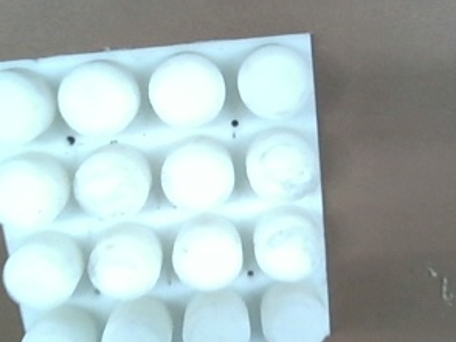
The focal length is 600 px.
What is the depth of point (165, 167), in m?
0.222
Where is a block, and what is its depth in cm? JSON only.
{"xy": [154, 187], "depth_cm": 23.8}
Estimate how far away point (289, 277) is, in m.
0.233
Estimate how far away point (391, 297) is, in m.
0.262
